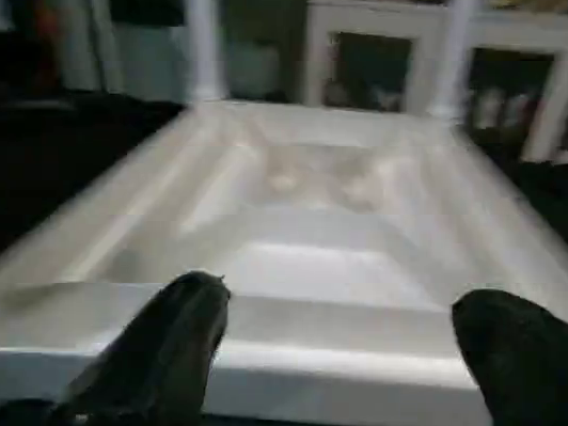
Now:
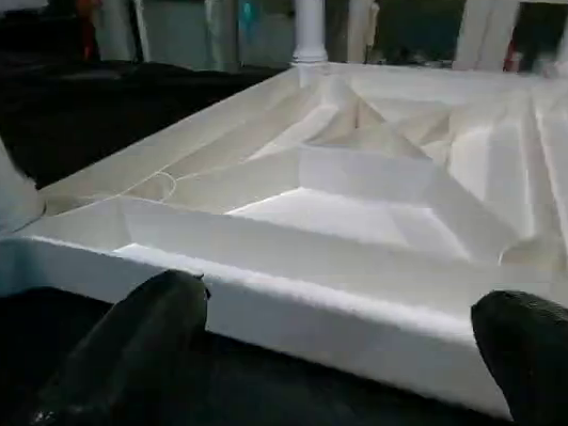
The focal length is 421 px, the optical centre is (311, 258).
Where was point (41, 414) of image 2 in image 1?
on the gripper
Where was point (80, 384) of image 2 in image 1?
on the gripper
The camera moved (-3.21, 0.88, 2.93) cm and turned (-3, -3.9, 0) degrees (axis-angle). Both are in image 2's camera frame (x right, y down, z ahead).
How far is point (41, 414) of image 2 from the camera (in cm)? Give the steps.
Same point in image 1: it moves with the camera, so can't triangulate
Depth by eye ≈ 5.6 cm
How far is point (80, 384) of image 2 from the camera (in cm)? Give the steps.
Same point in image 1: it moves with the camera, so can't triangulate
Depth by eye ≈ 6.1 cm
